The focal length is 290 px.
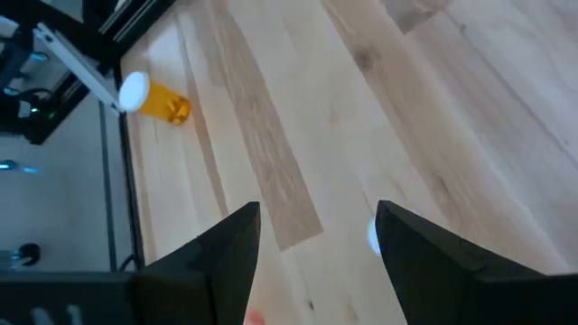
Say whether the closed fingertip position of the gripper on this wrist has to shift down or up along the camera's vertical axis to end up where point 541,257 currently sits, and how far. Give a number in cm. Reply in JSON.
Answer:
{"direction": "down", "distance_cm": 3.6}

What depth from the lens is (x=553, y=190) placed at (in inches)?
6.70

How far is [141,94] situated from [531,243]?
0.356 meters

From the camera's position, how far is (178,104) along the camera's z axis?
354 millimetres

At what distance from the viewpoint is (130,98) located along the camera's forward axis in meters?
0.319

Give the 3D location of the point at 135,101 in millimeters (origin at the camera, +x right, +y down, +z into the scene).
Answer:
(-170, -67, 315)

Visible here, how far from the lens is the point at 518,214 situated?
176mm

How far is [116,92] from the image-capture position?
455 mm

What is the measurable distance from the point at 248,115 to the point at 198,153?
0.079m

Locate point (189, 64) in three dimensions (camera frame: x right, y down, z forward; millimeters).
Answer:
(-137, -131, 384)

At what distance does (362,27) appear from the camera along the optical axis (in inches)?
10.24

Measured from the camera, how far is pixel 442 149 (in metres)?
0.206

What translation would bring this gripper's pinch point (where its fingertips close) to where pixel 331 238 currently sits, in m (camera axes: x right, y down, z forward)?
(0.021, 0.041, 0.125)

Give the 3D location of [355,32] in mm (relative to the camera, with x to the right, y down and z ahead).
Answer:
(56, -118, 263)

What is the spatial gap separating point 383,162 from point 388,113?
0.132 ft

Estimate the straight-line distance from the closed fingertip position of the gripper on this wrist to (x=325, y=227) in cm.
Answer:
13.5

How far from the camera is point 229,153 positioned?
31.2cm

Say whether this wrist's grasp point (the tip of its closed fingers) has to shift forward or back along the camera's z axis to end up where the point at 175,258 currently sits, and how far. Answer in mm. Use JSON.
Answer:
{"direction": "back", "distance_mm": 45}

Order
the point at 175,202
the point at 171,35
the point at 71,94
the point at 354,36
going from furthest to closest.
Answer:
the point at 71,94 → the point at 171,35 → the point at 175,202 → the point at 354,36

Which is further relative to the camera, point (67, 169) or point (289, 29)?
point (67, 169)

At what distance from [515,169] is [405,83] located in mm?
96

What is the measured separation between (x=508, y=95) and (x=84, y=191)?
1.812 feet

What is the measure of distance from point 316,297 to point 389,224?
16.3 cm

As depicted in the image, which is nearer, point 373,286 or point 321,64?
point 373,286

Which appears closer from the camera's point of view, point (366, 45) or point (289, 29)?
point (366, 45)

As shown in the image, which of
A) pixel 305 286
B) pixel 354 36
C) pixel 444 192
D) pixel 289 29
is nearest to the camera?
pixel 444 192

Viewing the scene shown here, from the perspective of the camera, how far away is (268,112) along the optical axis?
29.6cm
